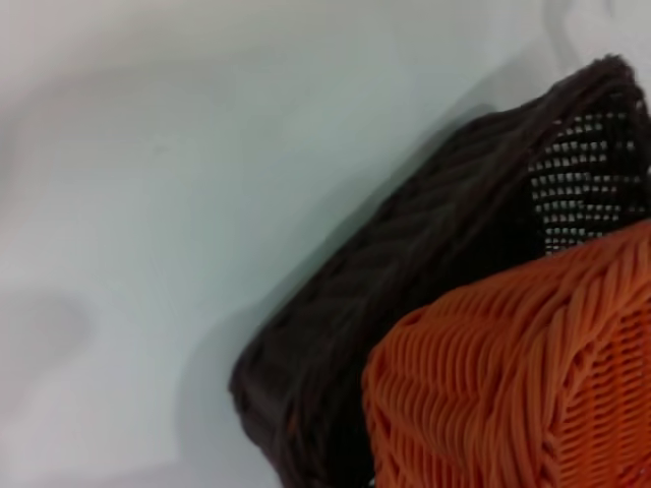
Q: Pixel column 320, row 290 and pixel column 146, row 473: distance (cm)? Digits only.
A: 11
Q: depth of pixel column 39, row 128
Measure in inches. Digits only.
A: 9
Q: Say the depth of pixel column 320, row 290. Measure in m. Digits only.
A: 0.30
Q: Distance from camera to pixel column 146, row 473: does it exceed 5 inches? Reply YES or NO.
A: YES.
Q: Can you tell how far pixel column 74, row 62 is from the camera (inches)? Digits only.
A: 9
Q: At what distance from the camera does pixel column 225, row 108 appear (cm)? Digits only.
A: 27
